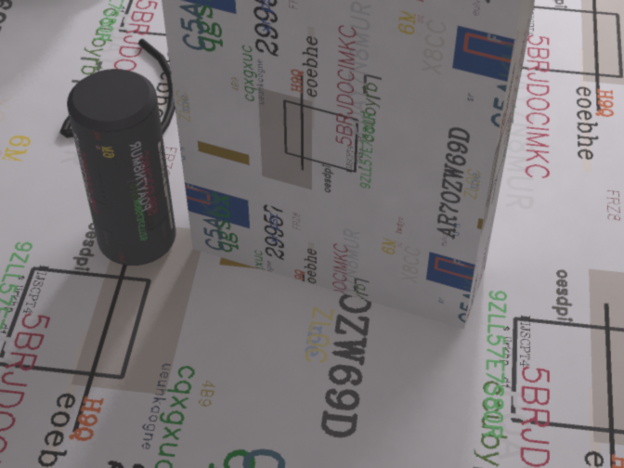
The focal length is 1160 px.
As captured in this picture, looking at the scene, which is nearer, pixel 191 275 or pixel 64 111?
pixel 191 275

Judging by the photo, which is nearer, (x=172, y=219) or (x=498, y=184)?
(x=498, y=184)

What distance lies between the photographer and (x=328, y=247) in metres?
0.728

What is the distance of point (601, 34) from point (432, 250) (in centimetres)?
33.1

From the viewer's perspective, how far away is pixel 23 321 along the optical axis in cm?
74.6

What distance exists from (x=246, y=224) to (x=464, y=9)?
0.797 feet

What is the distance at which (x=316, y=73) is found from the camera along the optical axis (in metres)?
0.620

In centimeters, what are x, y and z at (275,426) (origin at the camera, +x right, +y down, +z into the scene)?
(-2.2, 11.6, 69.6)

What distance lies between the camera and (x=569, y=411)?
70.2 centimetres

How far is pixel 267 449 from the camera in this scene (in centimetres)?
68.6

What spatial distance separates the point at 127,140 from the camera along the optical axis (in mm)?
682

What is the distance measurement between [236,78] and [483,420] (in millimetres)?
253

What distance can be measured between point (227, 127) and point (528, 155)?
264 millimetres

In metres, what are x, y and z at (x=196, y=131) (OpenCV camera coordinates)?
(-0.069, -0.061, 0.691)

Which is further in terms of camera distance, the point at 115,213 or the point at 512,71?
the point at 115,213

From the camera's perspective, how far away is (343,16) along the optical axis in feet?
1.914

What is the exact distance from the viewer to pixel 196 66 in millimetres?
649

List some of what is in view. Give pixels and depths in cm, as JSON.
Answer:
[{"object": "can", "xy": [123, 164], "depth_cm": 69.6}]
